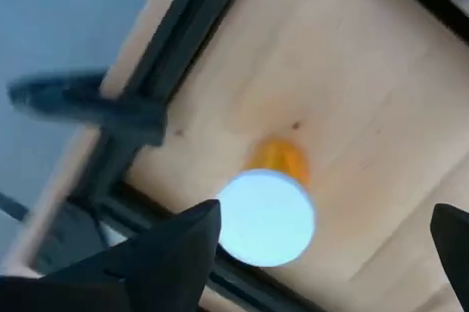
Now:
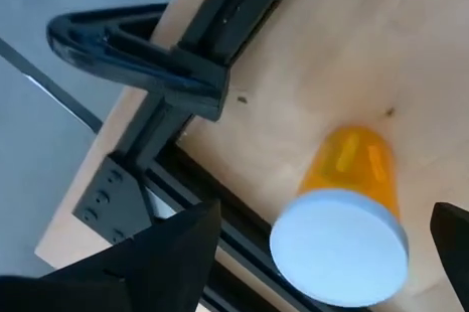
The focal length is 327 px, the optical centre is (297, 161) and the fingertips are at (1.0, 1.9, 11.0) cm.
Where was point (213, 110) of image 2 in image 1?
[157, 136]
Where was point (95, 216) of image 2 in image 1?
[48, 261]
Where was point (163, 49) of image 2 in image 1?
[111, 97]
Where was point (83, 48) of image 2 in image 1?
[42, 100]
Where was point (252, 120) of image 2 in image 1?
[189, 148]
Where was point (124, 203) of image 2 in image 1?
[78, 240]
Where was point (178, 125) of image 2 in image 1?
[126, 159]
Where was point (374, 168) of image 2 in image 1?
[291, 169]
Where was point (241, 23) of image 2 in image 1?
[172, 72]
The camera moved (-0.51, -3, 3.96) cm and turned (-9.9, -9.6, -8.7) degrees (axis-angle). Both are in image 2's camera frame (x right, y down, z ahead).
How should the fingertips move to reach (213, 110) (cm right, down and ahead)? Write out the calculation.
In image 1: (157, 136)
Lens distortion: small
Corrected for the turn = (157, 136) rotated by (9.9, 9.6, 8.7) degrees = (224, 64)
Parallax in y = 64 - 110 = -46 px
Pixels from centre = 64 - 161 = -97 px
Depth = (focal length * move down - pixels from centre * move ahead) / parallax = (327 * (-3) - (-97) * 3.96) / (-46) = (-981 - (-384.12)) / (-46) = -596.88 / (-46) = 13.0 cm
Right of the camera = (x - centre x) * depth / focal length = (213 - 297) * 13.0 / 327 = -3.3 cm
Down from the camera = (y - centre y) * depth / focal length = (110 - 161) * 13.0 / 327 = -2.0 cm
Offset = (right, down, depth) - fingertips = (-3.3, -2.0, 13.0) - (1.0, 1.9, 11.0) = (-4.3, -3.9, 2.0) cm
If I closed now, would that point be between the fingertips? no
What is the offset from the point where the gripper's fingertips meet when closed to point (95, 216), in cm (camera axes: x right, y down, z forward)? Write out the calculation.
In image 1: (48, 261)
Lens distortion: small
Corrected for the turn = (48, 261) rotated by (9.9, 9.6, 8.7) degrees = (124, 165)
Parallax in y = 165 - 216 = -51 px
Pixels from centre = 165 - 161 = 4 px
Depth = (focal length * move down - pixels from centre * move ahead) / parallax = (327 * (-3) - 4 * 3.96) / (-51) = (-981 - 15.84) / (-51) = -996.84 / (-51) = 19.5 cm
Right of the camera ~ -12.2 cm
Down from the camera ~ 3.4 cm
Offset = (right, down, depth) - fingertips = (-12.2, 3.4, 19.5) - (1.0, 1.9, 11.0) = (-13.2, 1.5, 8.5) cm
If I closed now, would that point be between the fingertips? no
